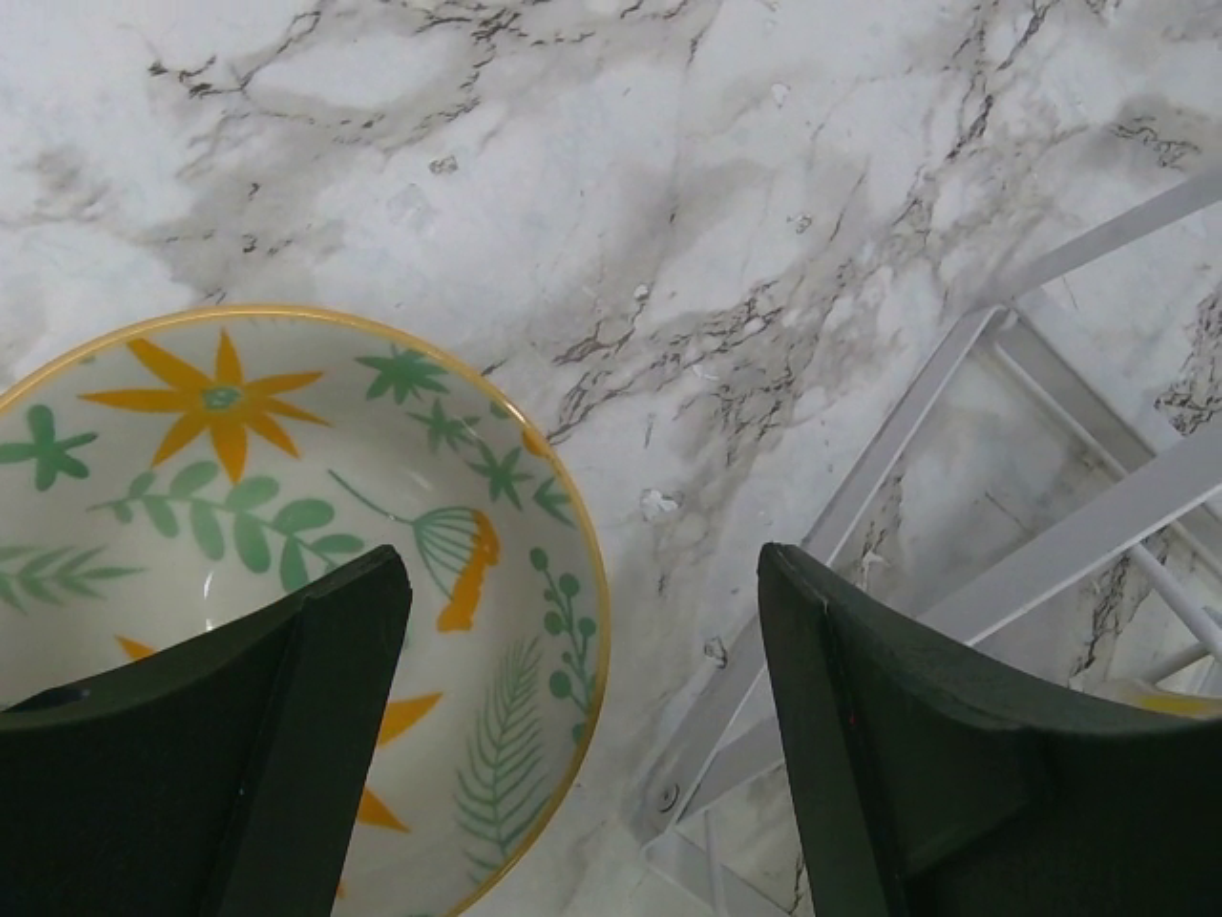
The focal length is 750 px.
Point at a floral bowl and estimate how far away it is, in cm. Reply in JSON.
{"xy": [205, 457], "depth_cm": 16.0}
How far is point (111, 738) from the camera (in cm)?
6.2
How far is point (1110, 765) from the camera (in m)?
0.046
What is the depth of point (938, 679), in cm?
8.1
